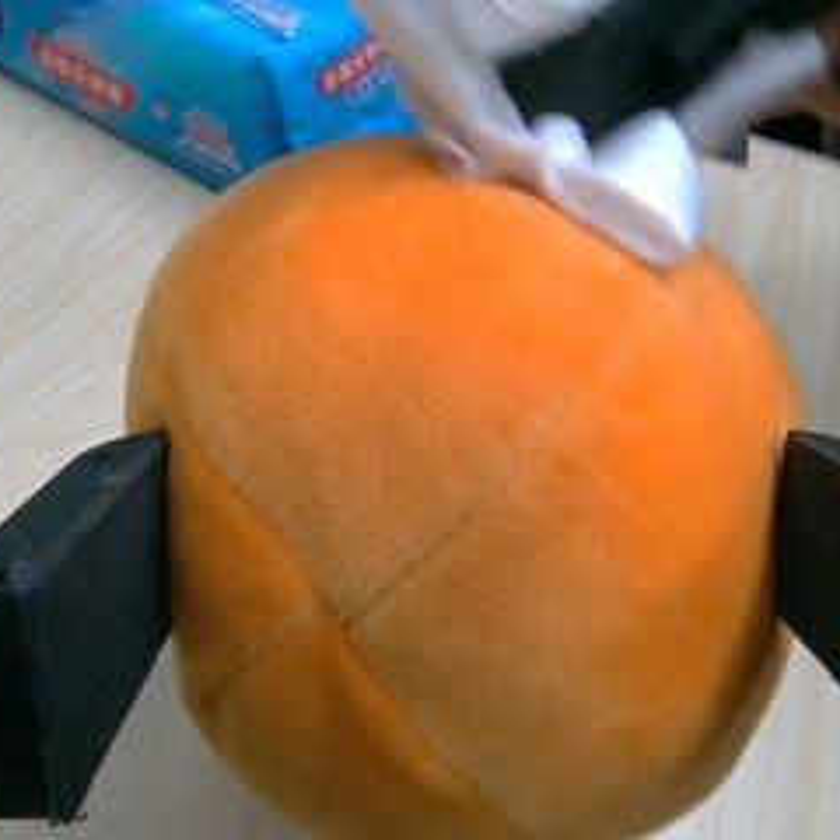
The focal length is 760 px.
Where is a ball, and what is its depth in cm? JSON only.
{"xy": [456, 526], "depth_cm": 7.3}
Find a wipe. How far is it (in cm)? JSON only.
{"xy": [614, 166], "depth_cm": 9.7}
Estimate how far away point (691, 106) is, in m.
0.10
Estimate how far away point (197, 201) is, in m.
0.30
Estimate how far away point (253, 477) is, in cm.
7.8
